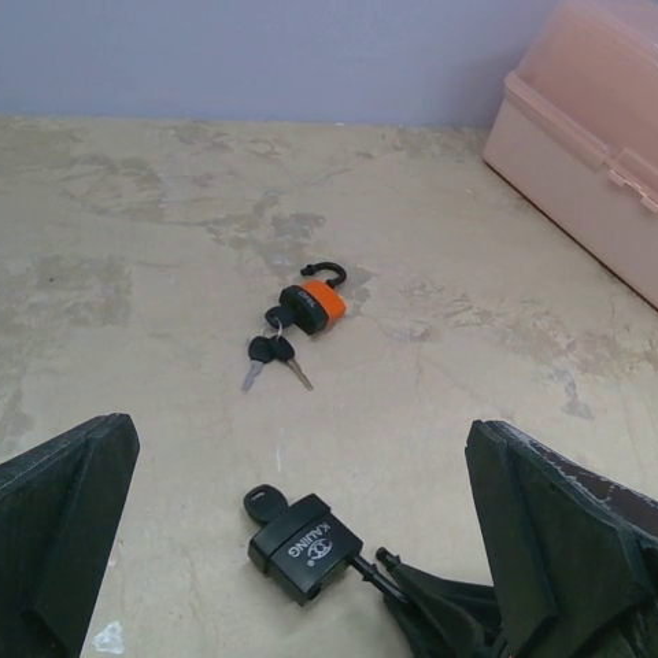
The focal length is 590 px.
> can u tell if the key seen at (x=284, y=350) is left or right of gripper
Left.
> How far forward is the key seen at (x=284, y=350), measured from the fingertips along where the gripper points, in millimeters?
Roughly 232mm.
